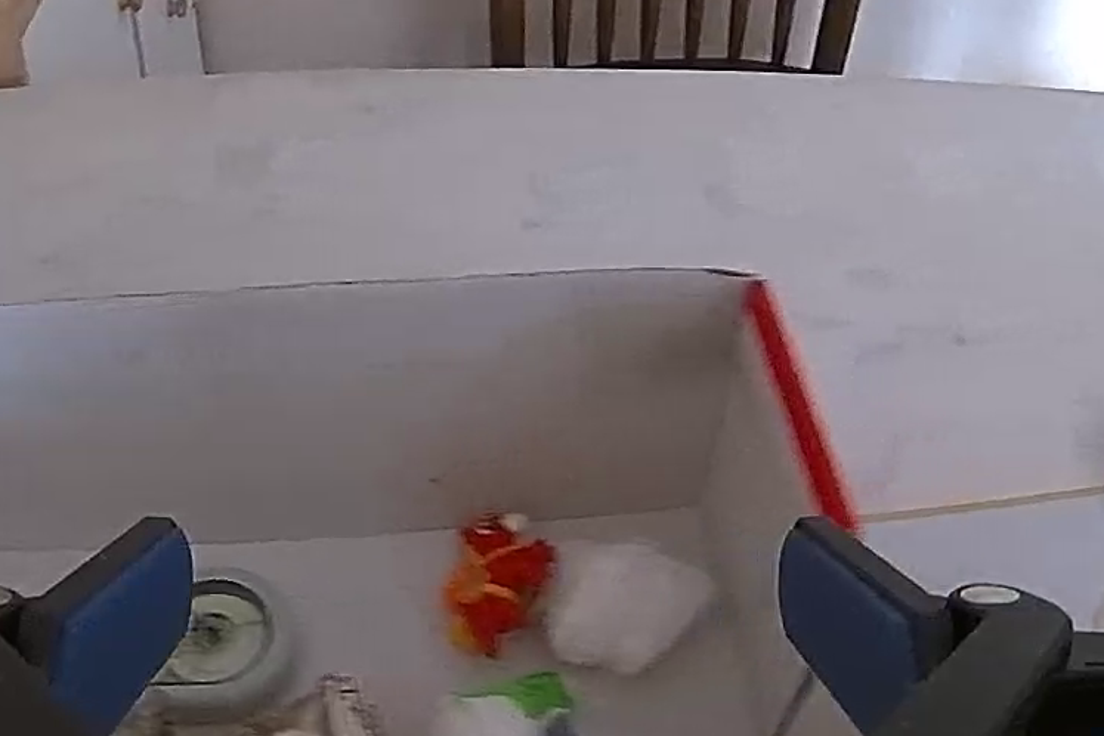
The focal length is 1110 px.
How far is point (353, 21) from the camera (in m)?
1.300
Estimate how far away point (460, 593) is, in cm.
34.3
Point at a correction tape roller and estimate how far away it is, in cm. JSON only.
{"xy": [235, 639], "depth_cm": 32.9}
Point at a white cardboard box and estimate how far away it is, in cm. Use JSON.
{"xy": [294, 410], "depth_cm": 33.7}
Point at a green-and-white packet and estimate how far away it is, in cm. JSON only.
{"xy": [516, 713], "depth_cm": 28.3}
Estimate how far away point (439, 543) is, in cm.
37.5
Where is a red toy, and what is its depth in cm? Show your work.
Pixel: (497, 583)
Endpoints: (449, 573), (540, 599)
Span in the image = √((540 − 449)² + (599 − 573)²) = 95 px
Actual span ≈ 3.1 cm
Depth = focal length × actual span ÷ span in the image = 1110 × 3.1 ÷ 95 = 36.2 cm
